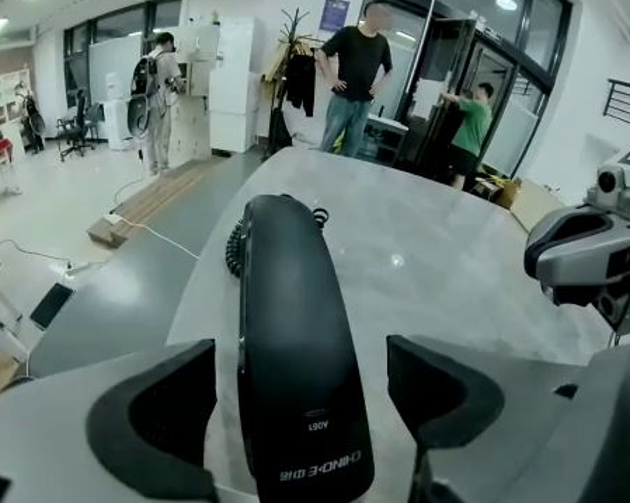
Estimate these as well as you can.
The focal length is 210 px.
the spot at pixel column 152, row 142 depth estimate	180 centimeters
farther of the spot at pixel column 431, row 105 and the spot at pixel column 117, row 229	The spot at pixel column 431, row 105
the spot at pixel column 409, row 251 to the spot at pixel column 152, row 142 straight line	274 centimeters
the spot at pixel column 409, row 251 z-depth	29 centimeters
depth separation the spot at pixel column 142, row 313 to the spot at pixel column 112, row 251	43 centimeters
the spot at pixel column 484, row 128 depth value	185 centimeters
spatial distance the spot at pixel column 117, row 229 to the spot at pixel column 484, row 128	367 centimeters
